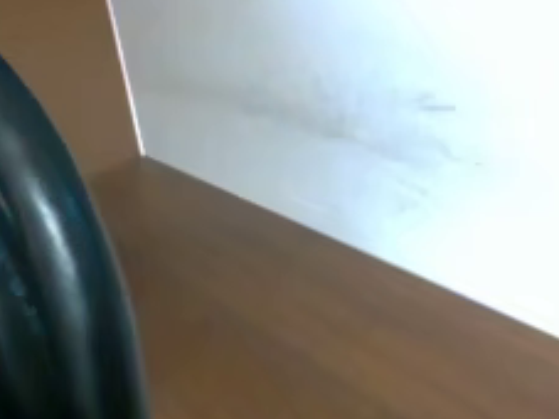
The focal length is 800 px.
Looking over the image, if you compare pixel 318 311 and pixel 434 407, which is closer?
pixel 434 407

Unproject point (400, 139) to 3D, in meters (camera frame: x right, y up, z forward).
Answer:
(0.099, 0.060, 0.754)

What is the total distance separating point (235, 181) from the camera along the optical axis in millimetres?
992

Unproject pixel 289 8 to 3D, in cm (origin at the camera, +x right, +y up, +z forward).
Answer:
(0.5, 19.1, 80.4)

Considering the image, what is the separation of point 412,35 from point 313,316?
0.254 m

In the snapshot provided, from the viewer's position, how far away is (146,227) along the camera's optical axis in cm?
95.2

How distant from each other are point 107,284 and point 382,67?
0.685 meters

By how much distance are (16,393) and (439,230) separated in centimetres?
70.7

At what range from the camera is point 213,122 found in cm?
97.8

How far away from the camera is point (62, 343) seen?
2.79 inches

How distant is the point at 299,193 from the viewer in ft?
2.946

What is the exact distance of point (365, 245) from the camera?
2.771 ft

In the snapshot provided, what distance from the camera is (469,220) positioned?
2.391 feet

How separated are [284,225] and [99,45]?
14.78 inches

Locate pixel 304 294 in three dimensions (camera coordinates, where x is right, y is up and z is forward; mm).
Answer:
(20, -81, 789)

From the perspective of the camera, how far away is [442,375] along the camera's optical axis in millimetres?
670

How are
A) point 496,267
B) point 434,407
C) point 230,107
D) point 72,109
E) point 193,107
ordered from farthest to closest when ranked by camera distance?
point 72,109, point 193,107, point 230,107, point 496,267, point 434,407

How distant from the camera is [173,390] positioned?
2.211 feet

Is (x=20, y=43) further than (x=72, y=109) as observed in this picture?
No

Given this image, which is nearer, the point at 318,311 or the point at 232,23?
the point at 318,311

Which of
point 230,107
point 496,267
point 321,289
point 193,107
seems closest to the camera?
point 496,267

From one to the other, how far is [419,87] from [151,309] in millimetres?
317

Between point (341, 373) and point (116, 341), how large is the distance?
2.046ft
